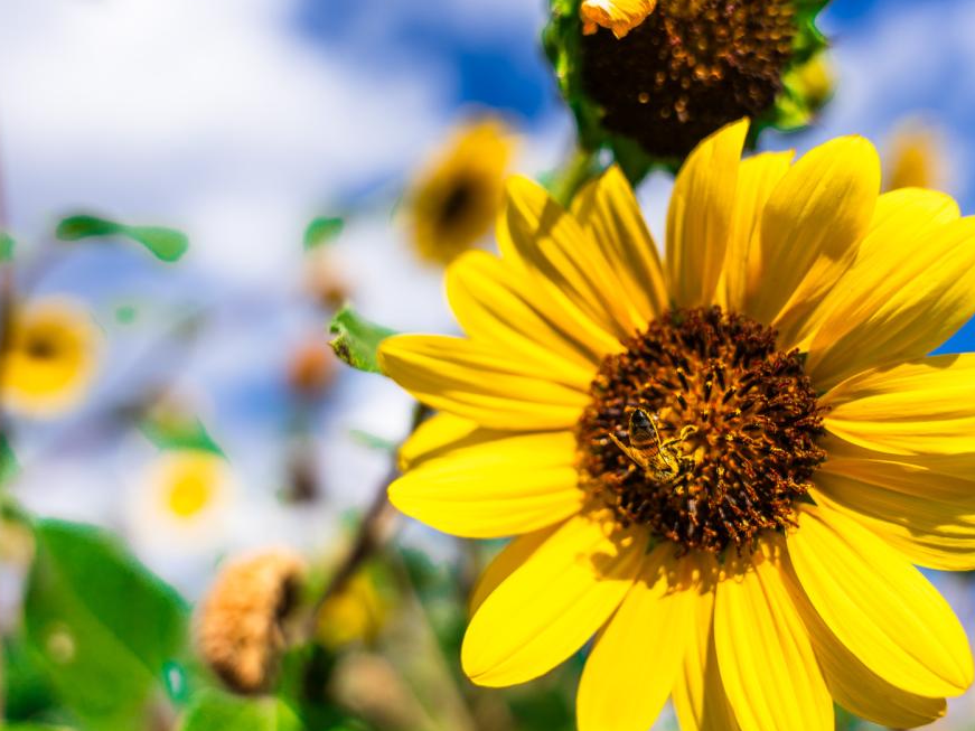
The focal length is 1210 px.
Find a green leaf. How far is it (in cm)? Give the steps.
Position in the image: (100, 621)
Edges: (52, 519), (140, 706)
Size in the image = √((140 − 52)² + (706 − 519)²) = 207 px
Actual size ≈ 3.8 cm
Distance from the camera = focal length × actual size / size in the image = 1210 × 3.8 / 207 = 22.2 cm
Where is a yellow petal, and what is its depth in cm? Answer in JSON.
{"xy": [956, 409], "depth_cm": 15.6}
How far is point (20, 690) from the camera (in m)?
0.285
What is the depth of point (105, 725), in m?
0.216
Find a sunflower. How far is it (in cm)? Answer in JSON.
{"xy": [729, 448], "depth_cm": 17.5}
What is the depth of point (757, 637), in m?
0.164
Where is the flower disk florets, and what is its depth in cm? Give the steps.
Position in the image: (719, 422)
Edges: (654, 322), (757, 540)
Size in the image = √((757 − 654)² + (540 − 322)²) = 241 px
Actual size ≈ 3.5 cm
Distance from the camera = focal length × actual size / size in the image = 1210 × 3.5 / 241 = 17.6 cm
